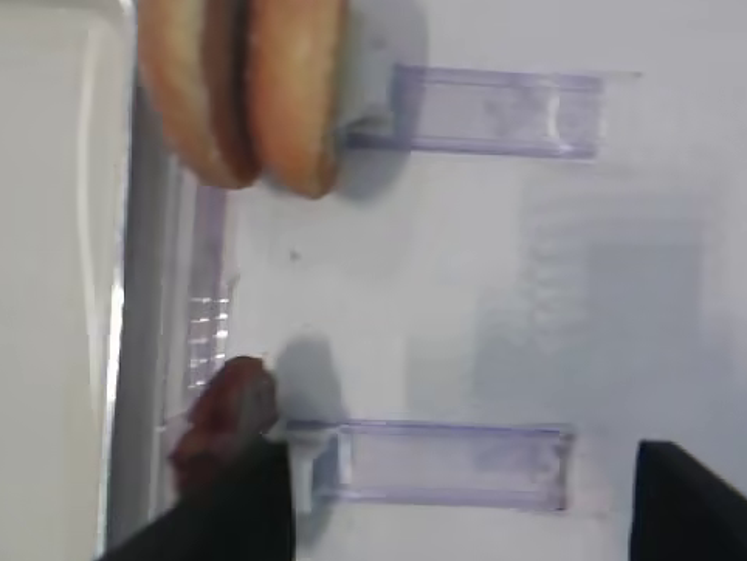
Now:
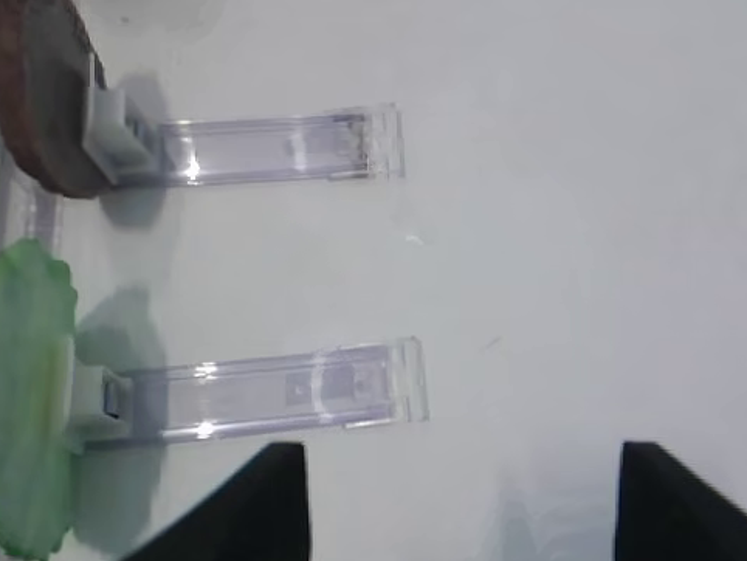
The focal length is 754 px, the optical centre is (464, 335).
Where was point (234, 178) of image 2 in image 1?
[416, 498]
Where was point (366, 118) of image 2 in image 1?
[575, 432]
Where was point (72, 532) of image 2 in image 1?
out of view
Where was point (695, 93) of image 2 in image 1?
out of view
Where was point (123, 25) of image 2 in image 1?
[288, 269]
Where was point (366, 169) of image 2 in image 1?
[567, 500]
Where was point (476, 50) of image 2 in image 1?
[721, 347]
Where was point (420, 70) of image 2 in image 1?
[648, 370]
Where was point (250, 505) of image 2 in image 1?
on the gripper
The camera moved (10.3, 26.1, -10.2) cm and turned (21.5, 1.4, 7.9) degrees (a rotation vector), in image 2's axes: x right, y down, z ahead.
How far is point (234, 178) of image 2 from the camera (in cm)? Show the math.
Same point in image 1: (416, 498)
Lens distortion: small
With the camera's turn undone = (416, 498) rotated by (-21.5, -1.4, -7.9) degrees = (436, 845)
Shift in y = 845 − 178 = 667 px
Pixels from centre = 845 − 335 = 510 px
Depth = (focal length × move down − pixels from centre × move ahead) ÷ shift = (754 × 26.1 − 510 × (-10.2)) ÷ 667 = (19679.4 − (-5202)) ÷ 667 = 24881.4 ÷ 667 = 37.3 cm
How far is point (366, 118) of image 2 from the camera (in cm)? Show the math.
Same point in image 1: (575, 432)
Lens distortion: small
With the camera's turn undone = (575, 432) rotated by (-21.5, -1.4, -7.9) degrees = (604, 730)
Shift in y = 730 − 118 = 612 px
Pixels from centre = 730 − 335 = 395 px
Depth = (focal length × move down − pixels from centre × move ahead) ÷ shift = (754 × 26.1 − 395 × (-10.2)) ÷ 612 = (19679.4 − (-4029)) ÷ 612 = 23708.4 ÷ 612 = 38.7 cm
